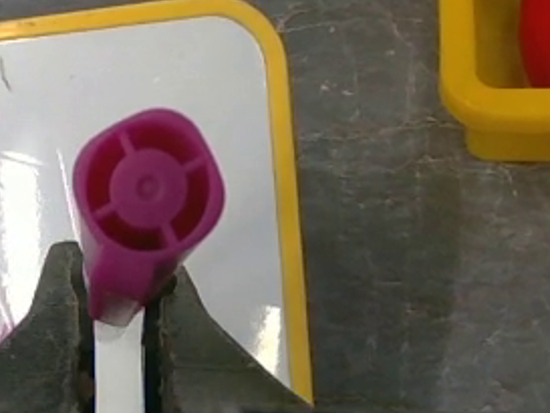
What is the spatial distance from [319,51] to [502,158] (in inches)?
3.81

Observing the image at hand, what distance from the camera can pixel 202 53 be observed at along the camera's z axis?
217 millimetres

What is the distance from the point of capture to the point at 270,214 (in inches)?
8.77

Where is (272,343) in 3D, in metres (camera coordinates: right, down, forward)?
(-0.001, 0.039, 0.229)

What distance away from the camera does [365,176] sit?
0.35 metres

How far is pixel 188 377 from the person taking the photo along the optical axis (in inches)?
3.70

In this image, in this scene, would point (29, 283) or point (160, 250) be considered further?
point (29, 283)

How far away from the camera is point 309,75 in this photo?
37.5 centimetres

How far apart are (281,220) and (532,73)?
0.492ft

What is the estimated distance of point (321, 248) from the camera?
0.34 metres

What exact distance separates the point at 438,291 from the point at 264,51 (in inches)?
5.80

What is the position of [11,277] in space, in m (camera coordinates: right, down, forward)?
(-0.081, 0.022, 0.234)

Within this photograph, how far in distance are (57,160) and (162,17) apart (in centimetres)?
5.2

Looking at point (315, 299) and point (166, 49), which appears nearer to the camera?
point (166, 49)

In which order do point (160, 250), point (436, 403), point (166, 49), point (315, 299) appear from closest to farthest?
point (160, 250) → point (166, 49) → point (436, 403) → point (315, 299)

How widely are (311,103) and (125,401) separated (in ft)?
0.59

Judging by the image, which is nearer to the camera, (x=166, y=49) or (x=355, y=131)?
(x=166, y=49)

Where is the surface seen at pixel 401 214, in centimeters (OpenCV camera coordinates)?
(5.1, 0.3, 34.1)

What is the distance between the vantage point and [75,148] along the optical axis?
0.23 m

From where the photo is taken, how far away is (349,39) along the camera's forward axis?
38.1 centimetres

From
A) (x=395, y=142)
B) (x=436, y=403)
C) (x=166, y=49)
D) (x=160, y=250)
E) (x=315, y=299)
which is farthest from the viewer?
(x=395, y=142)

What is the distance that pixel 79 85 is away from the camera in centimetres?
22.3

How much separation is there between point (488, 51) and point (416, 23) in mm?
37
